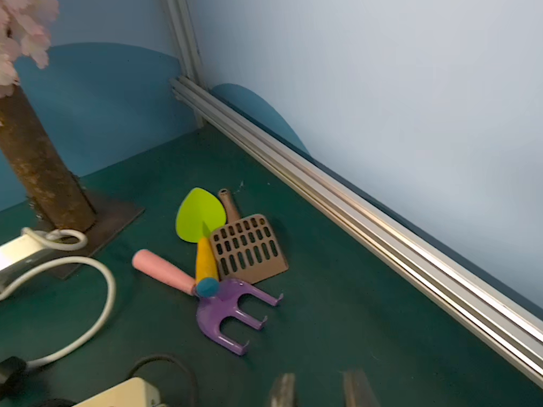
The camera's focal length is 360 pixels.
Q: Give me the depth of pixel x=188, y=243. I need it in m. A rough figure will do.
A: 0.54 m.
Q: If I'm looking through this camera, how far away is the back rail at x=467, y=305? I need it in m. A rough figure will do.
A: 0.30 m.
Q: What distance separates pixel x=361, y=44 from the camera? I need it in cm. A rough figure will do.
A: 37 cm.
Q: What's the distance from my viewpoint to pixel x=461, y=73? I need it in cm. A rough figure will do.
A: 29 cm.
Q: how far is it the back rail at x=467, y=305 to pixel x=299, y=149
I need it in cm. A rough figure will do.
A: 33 cm.
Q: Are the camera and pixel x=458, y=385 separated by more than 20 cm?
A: Yes.
